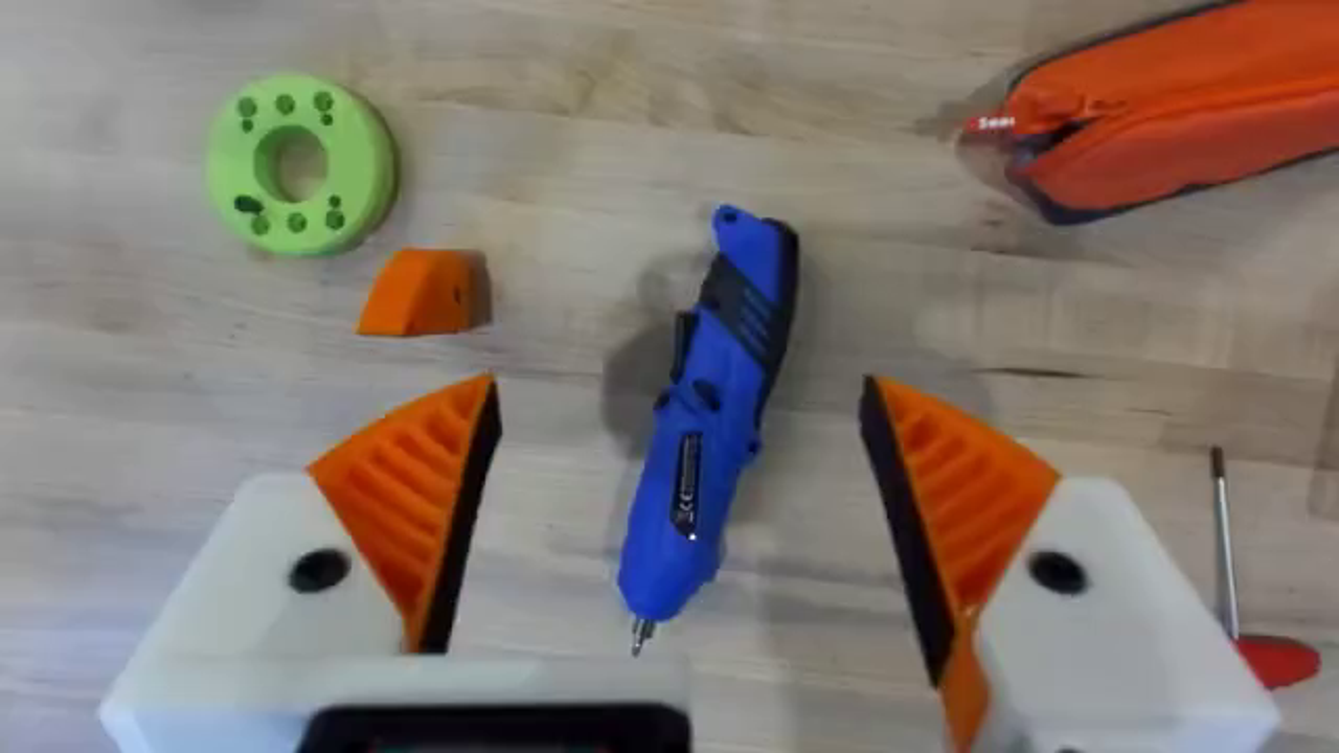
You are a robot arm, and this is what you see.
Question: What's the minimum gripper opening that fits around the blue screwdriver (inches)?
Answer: 2.1

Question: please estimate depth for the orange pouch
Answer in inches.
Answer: 11.7

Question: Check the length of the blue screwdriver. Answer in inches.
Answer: 7.8

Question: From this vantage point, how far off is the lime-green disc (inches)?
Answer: 15.3

